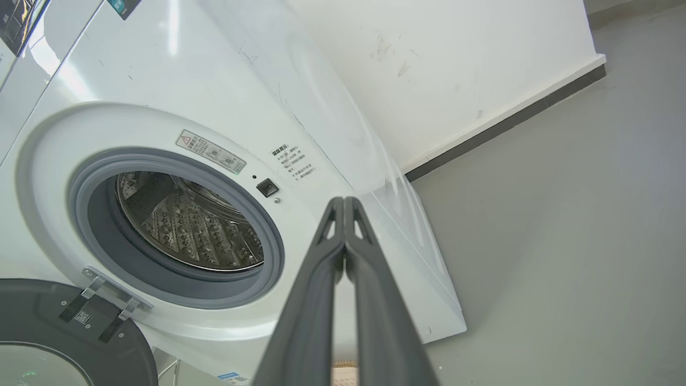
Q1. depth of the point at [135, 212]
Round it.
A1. 22in.

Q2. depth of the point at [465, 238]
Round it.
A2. 27in.

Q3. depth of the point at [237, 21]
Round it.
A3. 11in.

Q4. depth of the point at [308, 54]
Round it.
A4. 21in.

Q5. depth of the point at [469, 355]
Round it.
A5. 19in.

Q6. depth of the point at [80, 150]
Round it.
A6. 13in.

